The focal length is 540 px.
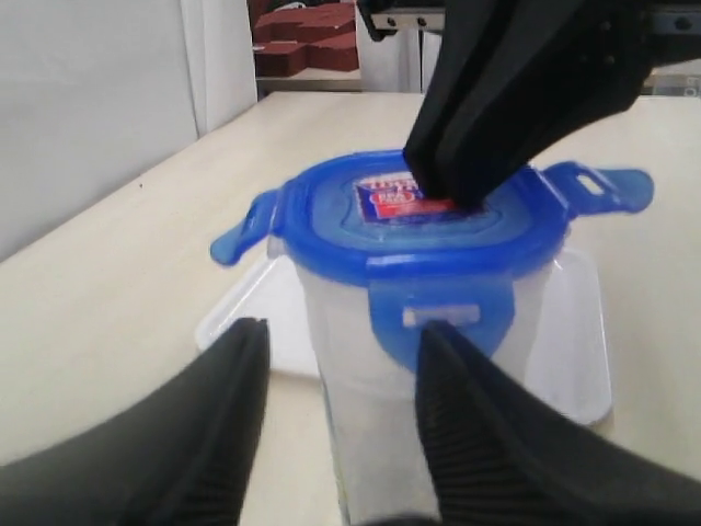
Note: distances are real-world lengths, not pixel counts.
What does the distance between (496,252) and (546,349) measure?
0.805 ft

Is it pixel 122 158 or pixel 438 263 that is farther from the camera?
pixel 122 158

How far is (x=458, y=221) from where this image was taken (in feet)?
0.473

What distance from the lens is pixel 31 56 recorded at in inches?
20.34

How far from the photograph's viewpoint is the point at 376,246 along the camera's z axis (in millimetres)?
135

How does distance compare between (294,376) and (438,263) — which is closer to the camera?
(438,263)

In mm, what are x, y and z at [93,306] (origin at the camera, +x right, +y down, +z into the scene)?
(-201, 54, 429)

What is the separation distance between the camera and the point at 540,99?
0.141 metres

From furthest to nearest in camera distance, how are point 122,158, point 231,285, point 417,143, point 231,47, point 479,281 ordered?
point 231,47
point 122,158
point 231,285
point 417,143
point 479,281

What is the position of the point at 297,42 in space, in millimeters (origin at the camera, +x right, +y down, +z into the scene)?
(-111, -428, 1181)

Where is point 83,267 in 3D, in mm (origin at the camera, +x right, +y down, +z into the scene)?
(-236, 26, 484)

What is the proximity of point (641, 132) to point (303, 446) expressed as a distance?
1.915 ft

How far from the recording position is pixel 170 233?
0.529 metres

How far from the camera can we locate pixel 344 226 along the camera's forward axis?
148 mm

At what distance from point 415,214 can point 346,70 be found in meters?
0.988

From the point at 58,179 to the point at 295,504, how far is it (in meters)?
0.447

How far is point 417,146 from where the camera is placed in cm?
15.2

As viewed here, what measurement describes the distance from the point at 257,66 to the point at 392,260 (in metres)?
1.052

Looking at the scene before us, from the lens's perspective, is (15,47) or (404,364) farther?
(15,47)

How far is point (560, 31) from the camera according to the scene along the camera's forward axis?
122mm

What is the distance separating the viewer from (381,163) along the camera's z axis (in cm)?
18.3

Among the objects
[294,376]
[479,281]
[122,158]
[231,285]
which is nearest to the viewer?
[479,281]

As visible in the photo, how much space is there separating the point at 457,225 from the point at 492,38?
0.047 m
